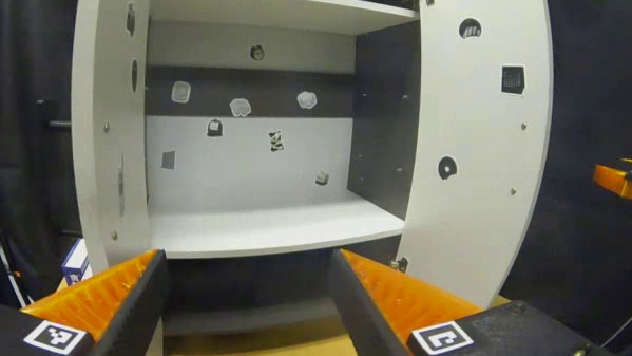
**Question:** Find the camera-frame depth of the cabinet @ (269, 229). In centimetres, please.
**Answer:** 59.5 centimetres

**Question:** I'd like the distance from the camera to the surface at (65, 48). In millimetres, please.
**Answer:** 573 millimetres

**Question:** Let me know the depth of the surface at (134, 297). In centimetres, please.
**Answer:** 10.8 centimetres

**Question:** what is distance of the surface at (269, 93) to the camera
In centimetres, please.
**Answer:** 70.9 centimetres

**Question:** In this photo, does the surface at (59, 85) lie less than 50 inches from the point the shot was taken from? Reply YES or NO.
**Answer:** YES

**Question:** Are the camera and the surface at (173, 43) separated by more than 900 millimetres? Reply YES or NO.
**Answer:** NO

